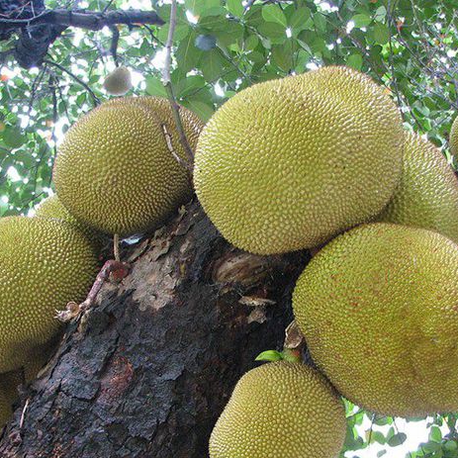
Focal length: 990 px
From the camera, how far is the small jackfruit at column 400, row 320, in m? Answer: I'd say 1.514 m.
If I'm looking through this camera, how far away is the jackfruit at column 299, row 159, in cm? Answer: That's 153.2 cm.
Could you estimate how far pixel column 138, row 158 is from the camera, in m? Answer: Roughly 1.767 m.
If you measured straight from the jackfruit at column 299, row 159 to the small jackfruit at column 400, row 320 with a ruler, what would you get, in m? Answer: Somewhere around 0.291 m.
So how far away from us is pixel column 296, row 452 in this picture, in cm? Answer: About 151.4 cm from the camera.
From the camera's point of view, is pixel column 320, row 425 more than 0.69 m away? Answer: yep
